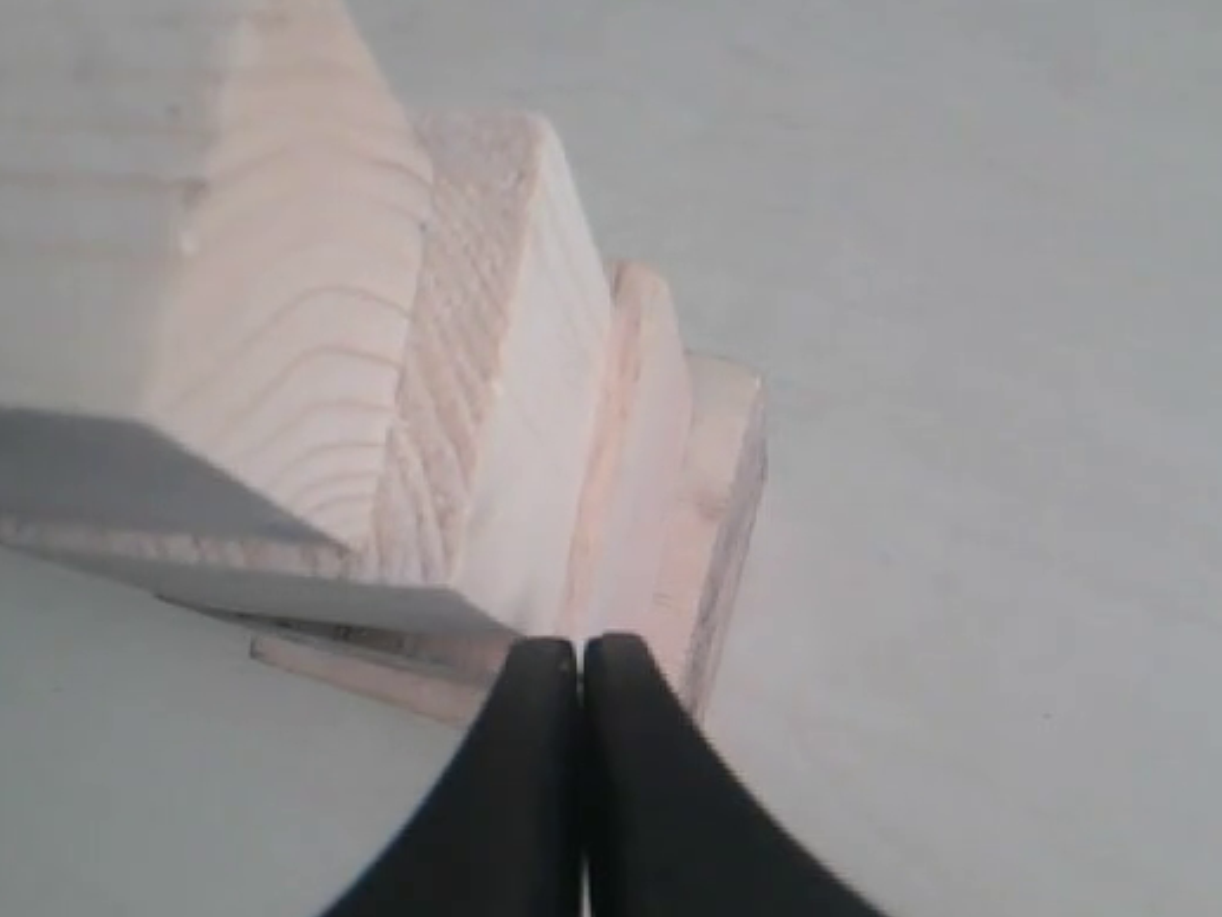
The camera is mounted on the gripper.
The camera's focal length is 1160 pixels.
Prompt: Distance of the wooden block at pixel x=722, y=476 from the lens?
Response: Estimated at 21.4cm.

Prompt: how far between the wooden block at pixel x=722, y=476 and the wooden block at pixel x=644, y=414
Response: It's about 5.1cm.

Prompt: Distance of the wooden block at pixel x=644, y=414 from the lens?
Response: About 16.8cm.

